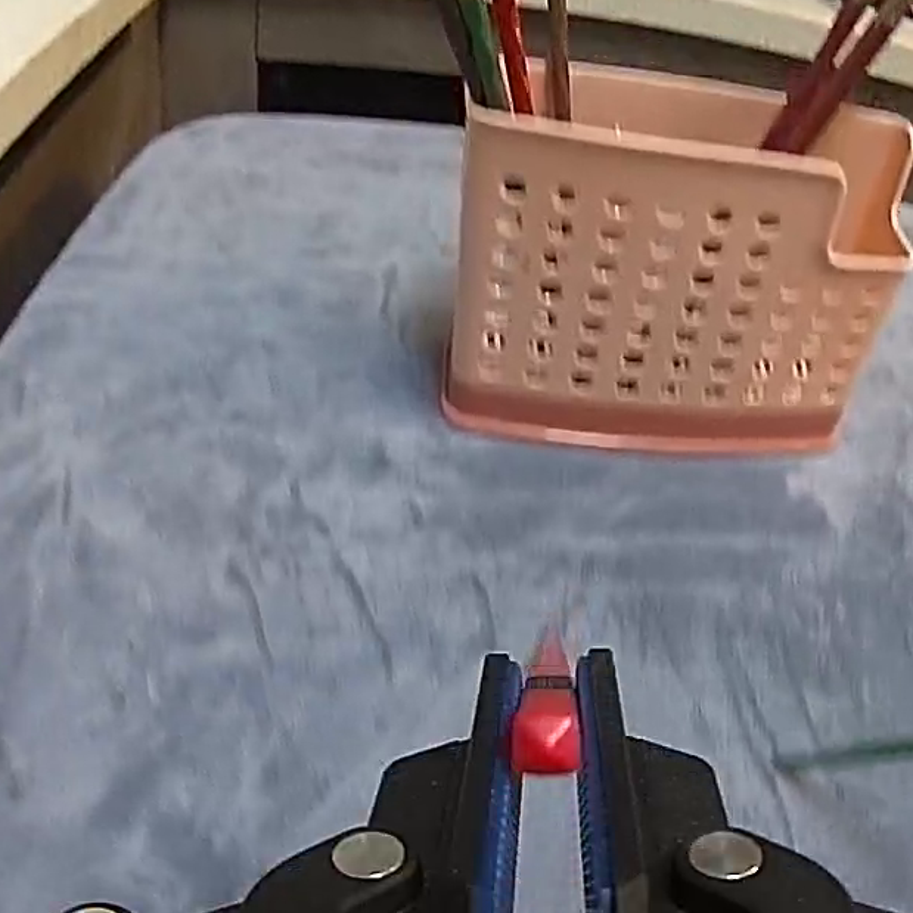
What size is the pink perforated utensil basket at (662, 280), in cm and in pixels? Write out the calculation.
Actual size ≈ 15.9 cm
Opposite edges: (667, 451), (699, 79)
Size in pixels = √((699 − 667)² + (451 − 79)²) = 373 px
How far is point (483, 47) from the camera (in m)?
0.274
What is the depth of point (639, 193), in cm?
30.7
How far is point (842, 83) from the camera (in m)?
0.318
